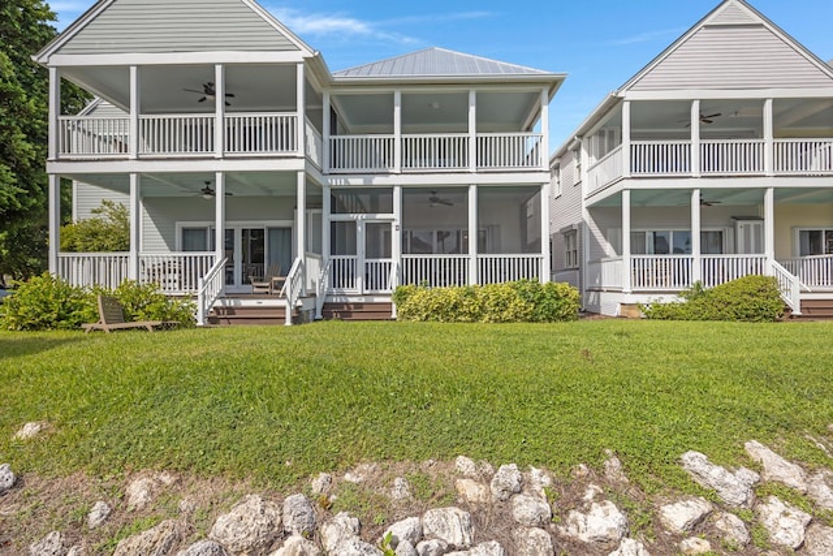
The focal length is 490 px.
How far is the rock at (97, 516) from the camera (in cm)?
377.1
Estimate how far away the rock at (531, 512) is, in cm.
387.5
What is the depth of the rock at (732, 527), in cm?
384.2
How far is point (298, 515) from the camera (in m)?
3.759
